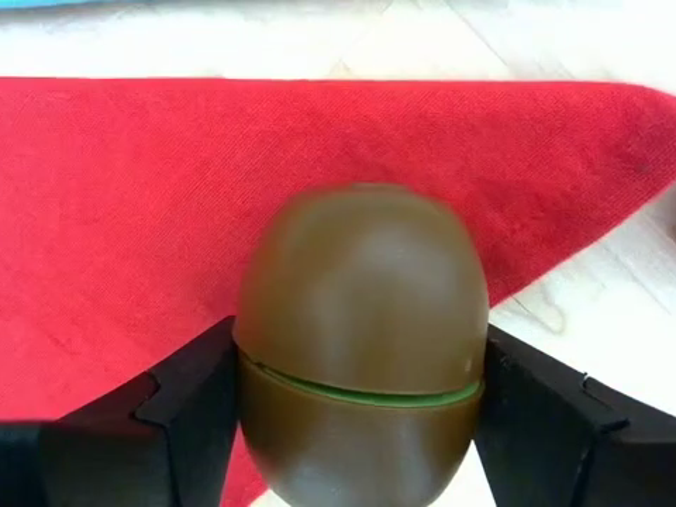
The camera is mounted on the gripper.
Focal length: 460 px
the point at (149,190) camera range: 10.5 centimeters
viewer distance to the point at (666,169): 10.1 centimeters
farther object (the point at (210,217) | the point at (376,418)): the point at (210,217)
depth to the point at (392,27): 10.4 centimeters
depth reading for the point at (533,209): 10.4 centimeters
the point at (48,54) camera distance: 10.4 centimeters
